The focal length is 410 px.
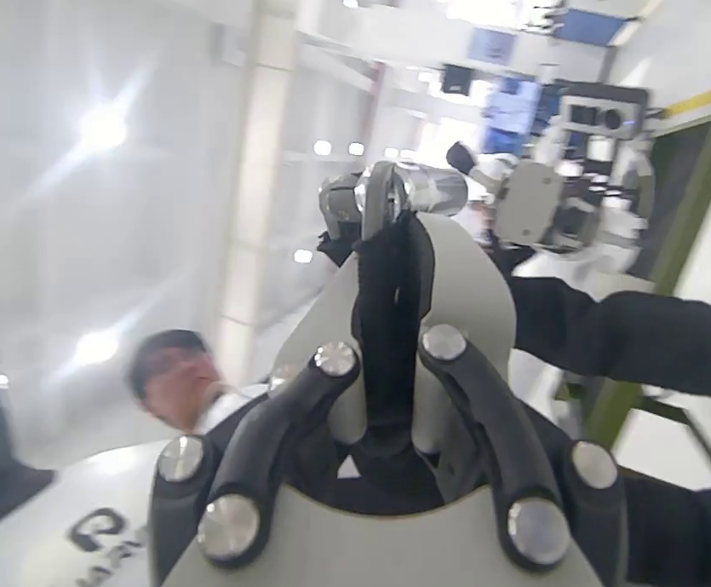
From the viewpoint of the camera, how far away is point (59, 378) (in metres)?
3.78

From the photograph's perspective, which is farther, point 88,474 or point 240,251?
point 240,251

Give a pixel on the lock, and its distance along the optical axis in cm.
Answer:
(387, 307), 10.5 cm

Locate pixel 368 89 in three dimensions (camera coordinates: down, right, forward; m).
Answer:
(-2.895, 0.187, 5.576)

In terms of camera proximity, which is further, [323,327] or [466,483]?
[323,327]

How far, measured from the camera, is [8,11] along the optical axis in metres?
2.36

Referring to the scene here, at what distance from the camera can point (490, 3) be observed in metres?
4.92

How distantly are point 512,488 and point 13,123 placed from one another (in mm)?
3690

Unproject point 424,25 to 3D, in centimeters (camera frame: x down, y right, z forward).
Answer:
(-298.0, 76.8, 421.7)

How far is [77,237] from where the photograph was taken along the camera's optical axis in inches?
134.48

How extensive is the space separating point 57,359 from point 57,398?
1.333ft

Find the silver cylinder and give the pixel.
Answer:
[406,190]

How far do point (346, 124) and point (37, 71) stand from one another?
3.60 m

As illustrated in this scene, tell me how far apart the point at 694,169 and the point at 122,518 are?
2.971ft

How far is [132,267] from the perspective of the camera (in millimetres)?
3962

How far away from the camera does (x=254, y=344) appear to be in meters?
5.25

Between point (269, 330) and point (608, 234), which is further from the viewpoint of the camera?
point (269, 330)

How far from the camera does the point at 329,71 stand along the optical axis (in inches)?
188.34

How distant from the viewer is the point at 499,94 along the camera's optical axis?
4.52 m
